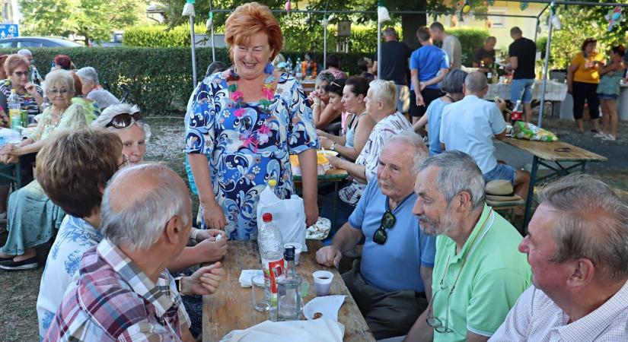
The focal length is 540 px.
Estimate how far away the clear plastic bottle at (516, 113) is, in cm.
638.7
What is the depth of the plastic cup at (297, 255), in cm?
261.5
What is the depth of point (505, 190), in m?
4.660
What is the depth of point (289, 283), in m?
2.076
